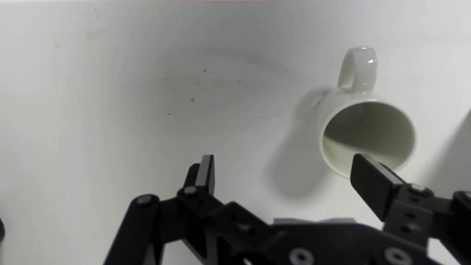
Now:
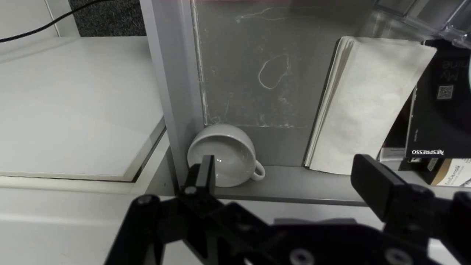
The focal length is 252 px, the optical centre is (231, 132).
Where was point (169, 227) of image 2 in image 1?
on the gripper
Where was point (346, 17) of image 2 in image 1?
out of view
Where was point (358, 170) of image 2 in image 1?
on the gripper
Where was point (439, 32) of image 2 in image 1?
out of view
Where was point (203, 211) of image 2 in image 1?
on the gripper
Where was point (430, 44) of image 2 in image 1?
out of view
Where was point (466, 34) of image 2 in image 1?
out of view
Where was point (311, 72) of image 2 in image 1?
out of view
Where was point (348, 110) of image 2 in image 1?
out of view
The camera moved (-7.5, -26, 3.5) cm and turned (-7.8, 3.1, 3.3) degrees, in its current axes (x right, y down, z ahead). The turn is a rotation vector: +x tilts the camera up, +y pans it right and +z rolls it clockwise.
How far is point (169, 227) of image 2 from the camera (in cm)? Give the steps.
Same point in image 1: it moves with the camera, so can't triangulate
Depth ≈ 10.5 cm
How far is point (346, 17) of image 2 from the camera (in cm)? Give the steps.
Same point in image 1: out of view, so can't triangulate
Depth ≈ 28.8 cm
